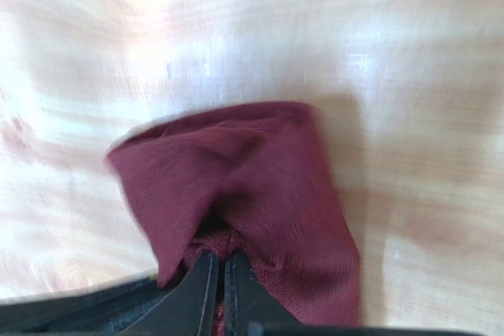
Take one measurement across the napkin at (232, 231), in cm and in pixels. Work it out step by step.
True size ≈ 6.9 cm
Edges: (155, 255), (337, 199)
Size in the image = √((337 - 155)² + (255 - 199)²) = 190 px
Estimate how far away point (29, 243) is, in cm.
29.6
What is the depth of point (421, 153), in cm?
13.1
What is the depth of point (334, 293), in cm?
13.9
